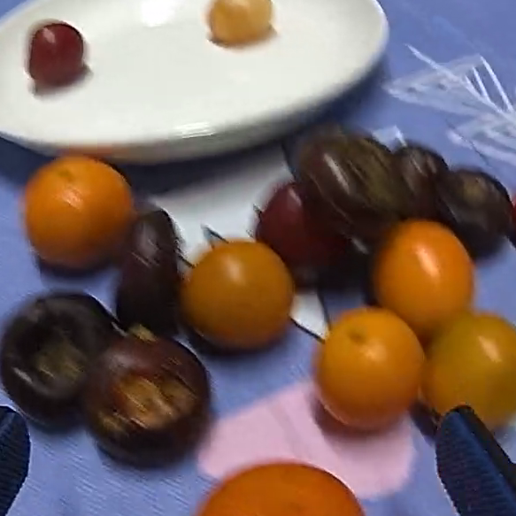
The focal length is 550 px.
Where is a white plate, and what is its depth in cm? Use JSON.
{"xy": [162, 94], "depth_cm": 29.6}
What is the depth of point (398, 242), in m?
0.17
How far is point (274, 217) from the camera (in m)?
0.19
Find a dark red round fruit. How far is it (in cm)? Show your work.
Pixel: (305, 242)
Endpoints: (268, 202), (329, 270)
Apparent span = sqrt((329 - 268)^2 + (270 - 202)^2) = 91 px
Physical span: about 3.3 cm
Distance = focal length * physical span / apparent span = 550 * 3.3 / 91 = 19.9 cm
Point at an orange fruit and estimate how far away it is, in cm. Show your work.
Pixel: (369, 362)
Endpoints: (327, 410), (410, 327)
Apparent span = sqrt((410 - 327)^2 + (410 - 327)^2) = 117 px
Physical span: about 3.4 cm
Distance = focal length * physical span / apparent span = 550 * 3.4 / 117 = 16.0 cm
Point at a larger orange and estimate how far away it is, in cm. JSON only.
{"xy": [423, 270], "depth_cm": 16.9}
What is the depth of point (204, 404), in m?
0.16
